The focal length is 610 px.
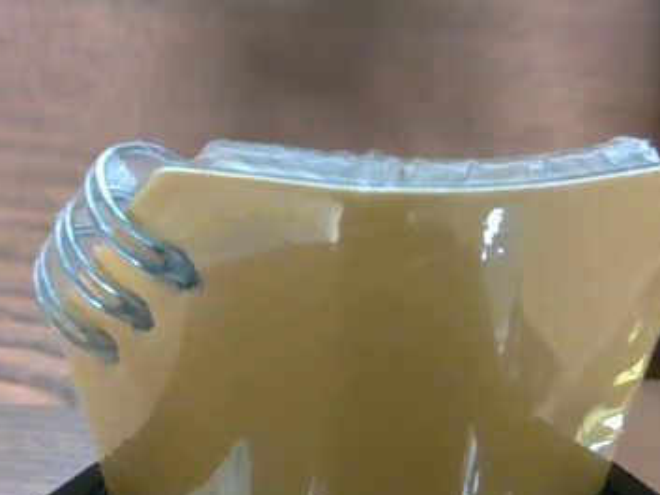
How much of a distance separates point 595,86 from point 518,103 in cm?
3.0

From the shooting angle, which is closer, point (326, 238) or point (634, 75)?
point (326, 238)

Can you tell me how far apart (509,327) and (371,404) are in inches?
0.77

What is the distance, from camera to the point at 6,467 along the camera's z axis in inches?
8.53

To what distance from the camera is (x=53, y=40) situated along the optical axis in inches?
8.69

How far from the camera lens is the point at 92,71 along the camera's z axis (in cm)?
22.1

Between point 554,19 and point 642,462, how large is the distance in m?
0.169

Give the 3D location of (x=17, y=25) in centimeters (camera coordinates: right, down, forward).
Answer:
(-11.0, -7.9, 22.1)

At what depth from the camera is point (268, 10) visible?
223mm

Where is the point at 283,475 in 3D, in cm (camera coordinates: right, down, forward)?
(-0.6, 3.0, 7.8)

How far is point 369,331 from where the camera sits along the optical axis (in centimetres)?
7.3

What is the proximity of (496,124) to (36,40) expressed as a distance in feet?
0.549

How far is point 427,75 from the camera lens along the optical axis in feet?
0.732

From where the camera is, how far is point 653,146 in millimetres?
222

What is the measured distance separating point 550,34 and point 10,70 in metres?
0.195

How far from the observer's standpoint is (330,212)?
0.229 feet

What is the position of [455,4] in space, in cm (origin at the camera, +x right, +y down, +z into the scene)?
(4.6, -8.9, 22.4)

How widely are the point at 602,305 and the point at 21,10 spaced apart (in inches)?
8.81

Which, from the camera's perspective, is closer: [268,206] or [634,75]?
[268,206]

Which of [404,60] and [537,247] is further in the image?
[404,60]

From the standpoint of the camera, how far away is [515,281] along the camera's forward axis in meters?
0.072
